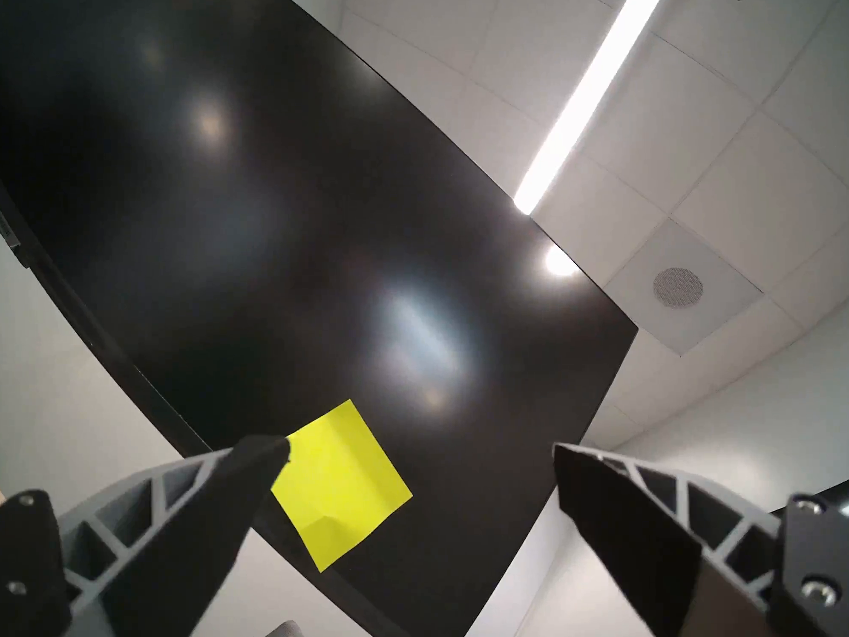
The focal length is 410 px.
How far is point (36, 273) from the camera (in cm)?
22.8
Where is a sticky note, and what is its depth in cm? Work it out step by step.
Pixel: (339, 486)
Edge pixels: (299, 430), (367, 535)
Apparent span = sqrt((367 - 299)**2 + (535 - 430)**2) = 125 px
Actual span ~ 7.6 cm
Depth = focal length * actual span / apparent span = 410 * 7.6 / 125 = 24.9 cm
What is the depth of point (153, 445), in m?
2.221
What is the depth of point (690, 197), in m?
1.767
